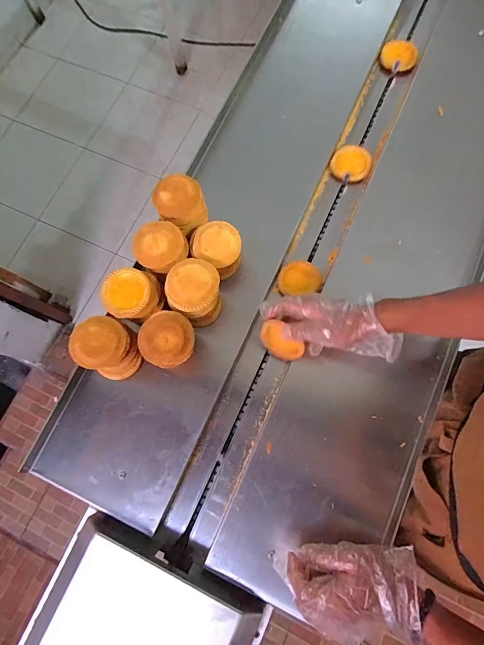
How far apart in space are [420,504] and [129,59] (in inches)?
76.66

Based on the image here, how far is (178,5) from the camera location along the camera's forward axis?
165.1 cm

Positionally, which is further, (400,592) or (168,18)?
(168,18)

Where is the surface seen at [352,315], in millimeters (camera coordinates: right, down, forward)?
(138, -8, 430)

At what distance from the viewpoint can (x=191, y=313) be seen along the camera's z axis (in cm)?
47.9

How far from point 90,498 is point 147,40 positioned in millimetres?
1942

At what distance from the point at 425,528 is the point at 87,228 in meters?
1.561

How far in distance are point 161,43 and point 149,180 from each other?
2.244ft

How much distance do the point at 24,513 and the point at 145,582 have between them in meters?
1.525

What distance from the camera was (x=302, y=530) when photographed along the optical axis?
1.513 ft

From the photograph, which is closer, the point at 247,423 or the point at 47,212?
the point at 247,423

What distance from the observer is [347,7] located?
0.744m

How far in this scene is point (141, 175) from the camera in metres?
1.556

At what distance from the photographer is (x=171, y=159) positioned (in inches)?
61.79

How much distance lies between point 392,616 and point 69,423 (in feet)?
1.564

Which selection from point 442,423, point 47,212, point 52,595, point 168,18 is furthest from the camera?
point 168,18

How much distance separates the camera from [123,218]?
1498mm

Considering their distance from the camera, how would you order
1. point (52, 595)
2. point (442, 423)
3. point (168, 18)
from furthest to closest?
point (168, 18) > point (52, 595) > point (442, 423)

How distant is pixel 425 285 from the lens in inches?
21.88

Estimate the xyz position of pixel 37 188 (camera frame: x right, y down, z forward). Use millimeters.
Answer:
(-865, -565, 1516)

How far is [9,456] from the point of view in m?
1.611

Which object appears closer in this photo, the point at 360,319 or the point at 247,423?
the point at 360,319

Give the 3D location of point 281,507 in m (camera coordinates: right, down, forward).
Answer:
(0.055, 0.257, 0.472)
